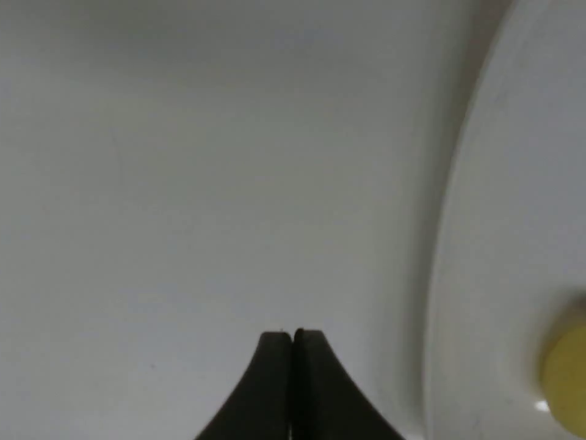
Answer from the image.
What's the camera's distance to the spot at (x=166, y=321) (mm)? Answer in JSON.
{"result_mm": 210}

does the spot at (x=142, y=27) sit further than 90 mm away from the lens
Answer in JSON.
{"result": true}

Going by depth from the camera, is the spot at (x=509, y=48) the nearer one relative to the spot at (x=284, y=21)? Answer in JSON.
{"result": false}

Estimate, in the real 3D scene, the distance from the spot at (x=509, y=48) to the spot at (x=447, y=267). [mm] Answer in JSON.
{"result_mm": 95}

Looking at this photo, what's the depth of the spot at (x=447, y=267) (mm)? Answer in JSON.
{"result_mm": 247}

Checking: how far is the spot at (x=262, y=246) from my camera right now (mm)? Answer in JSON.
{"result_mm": 217}

